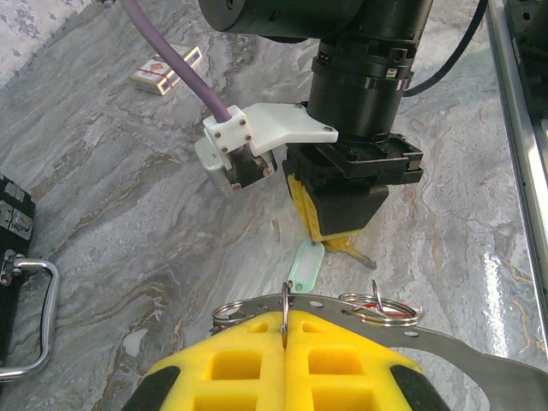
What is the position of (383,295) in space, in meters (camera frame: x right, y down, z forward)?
(0.079, 0.067, 0.252)

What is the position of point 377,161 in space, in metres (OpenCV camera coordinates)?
(0.055, -0.025, 0.186)

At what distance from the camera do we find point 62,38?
610 mm

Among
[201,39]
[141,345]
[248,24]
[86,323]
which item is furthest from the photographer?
[201,39]

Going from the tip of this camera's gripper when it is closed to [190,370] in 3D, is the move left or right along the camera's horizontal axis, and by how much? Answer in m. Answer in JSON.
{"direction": "left", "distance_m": 0.018}

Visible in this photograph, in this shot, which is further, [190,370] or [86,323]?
[86,323]

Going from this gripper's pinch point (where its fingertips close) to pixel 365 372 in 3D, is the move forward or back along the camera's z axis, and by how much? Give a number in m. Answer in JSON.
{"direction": "back", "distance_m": 0.031}

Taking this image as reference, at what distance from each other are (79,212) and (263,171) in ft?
0.88

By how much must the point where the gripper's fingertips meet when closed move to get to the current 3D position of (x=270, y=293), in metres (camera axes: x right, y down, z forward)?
(-0.008, 0.035, 0.177)

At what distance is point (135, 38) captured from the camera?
55.3cm

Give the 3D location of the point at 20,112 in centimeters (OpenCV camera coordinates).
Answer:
(-38.7, -14.0, 49.8)

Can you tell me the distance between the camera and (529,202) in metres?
0.27

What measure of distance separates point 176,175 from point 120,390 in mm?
206

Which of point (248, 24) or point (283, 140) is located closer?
point (248, 24)

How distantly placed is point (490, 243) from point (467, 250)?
0.02 m

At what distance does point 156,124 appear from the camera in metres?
0.42

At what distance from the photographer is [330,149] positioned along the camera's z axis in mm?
196

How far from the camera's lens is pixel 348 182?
22.4cm

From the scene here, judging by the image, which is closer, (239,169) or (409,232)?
(239,169)

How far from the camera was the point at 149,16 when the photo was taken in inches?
23.10

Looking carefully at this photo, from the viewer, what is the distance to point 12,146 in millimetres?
453

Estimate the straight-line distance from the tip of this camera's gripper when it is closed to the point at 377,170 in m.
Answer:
0.12

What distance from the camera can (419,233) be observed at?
0.894 feet

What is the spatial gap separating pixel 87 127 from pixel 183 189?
202mm

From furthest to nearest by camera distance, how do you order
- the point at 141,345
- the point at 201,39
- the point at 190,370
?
1. the point at 201,39
2. the point at 141,345
3. the point at 190,370

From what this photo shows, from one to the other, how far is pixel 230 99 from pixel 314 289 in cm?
26.2

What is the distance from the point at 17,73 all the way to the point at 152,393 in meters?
0.71
